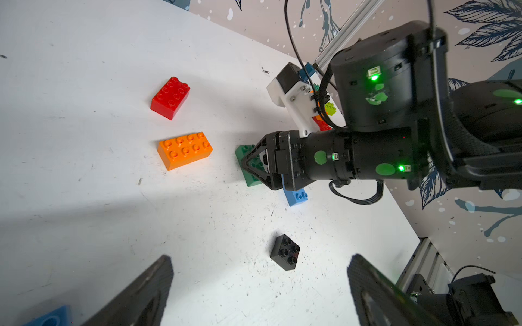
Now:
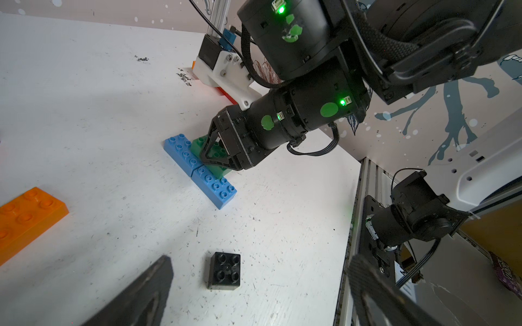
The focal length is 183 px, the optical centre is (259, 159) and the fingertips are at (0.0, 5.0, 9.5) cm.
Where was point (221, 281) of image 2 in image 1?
[285, 256]
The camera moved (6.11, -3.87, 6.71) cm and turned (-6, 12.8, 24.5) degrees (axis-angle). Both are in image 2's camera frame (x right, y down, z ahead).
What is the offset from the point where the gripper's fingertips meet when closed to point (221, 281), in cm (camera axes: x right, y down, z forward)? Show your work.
In image 1: (285, 256)
Lens distortion: small
With the camera's turn undone = (285, 256) rotated by (6, -12.8, -24.5) degrees = (276, 221)
Disparity in y = 221 - 281 = -60 px
Pixels from centre = 221 - 159 = 62 px
Depth = (focal length * move down - pixels from centre * move ahead) / disparity = (183 * (-3.87) - 62 * 6.71) / (-60) = (-708.21 - 416.02) / (-60) = -1124.23 / (-60) = 18.7 cm
Right of the camera ~ -3.9 cm
Down from the camera ~ 11.7 cm
Offset = (right, down, depth) - fingertips = (-3.9, 11.7, 18.7) - (0.0, 5.0, 9.5) = (-3.9, 6.7, 9.2) cm
Is that point where the fingertips would close? no
